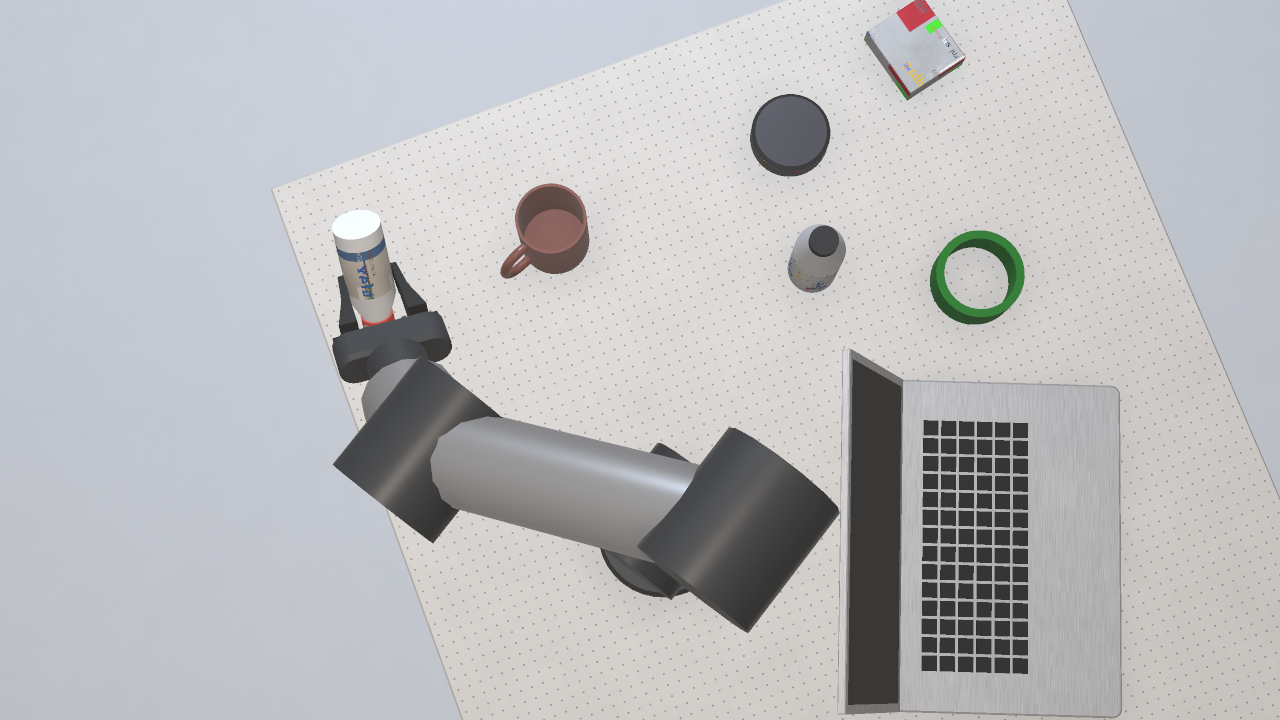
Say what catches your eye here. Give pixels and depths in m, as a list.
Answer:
- bottle (365, 265): 1.796 m
- laptop (978, 547): 2.129 m

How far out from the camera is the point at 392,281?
1.831 m

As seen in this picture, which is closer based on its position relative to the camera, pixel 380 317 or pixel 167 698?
pixel 380 317

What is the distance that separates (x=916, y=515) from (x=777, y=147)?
0.419 meters

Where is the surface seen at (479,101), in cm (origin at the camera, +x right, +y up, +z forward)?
(-24.7, 39.7, 311.3)

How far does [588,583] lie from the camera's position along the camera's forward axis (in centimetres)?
213.7

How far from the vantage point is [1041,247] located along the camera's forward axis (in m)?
2.190

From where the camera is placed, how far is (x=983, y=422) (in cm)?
214.9

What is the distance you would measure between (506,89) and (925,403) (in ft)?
3.883

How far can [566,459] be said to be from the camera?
1.546 metres

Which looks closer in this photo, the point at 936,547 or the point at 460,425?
the point at 460,425

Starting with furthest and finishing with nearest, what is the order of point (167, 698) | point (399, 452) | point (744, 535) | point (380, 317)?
point (167, 698) → point (380, 317) → point (399, 452) → point (744, 535)

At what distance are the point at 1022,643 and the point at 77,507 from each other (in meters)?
1.537

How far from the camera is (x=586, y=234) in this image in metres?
2.118

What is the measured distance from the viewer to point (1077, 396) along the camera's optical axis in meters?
2.154

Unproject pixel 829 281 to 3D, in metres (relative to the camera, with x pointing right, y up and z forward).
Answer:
(0.200, 0.083, 2.142)

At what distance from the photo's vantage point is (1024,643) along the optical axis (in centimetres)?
211.4

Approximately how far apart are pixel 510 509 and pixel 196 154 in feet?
5.553
